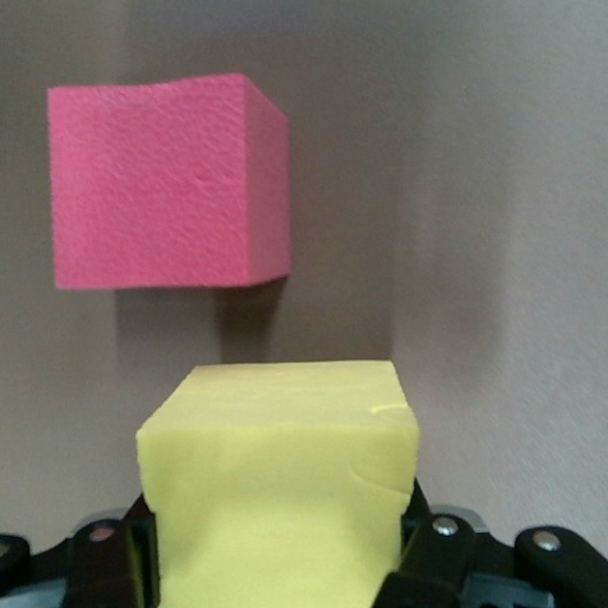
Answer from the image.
The real width of the red block near [169, 183] is roughly 77 millimeters.
The camera sees the yellow block near [280, 484] at a depth of 117 millimeters.
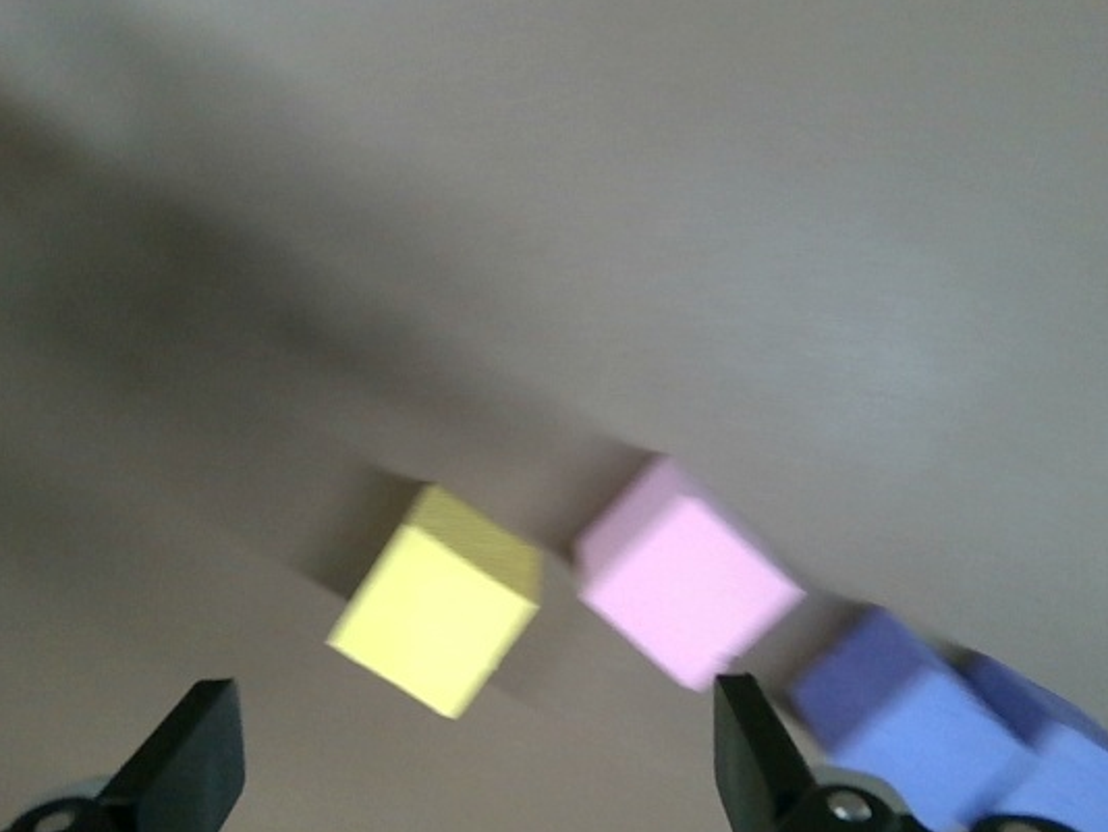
The real width of the yellow block near [438, 598] is roughly 64 millimeters.
The camera sees the pink block near [689, 573] at a depth of 310 millimeters.
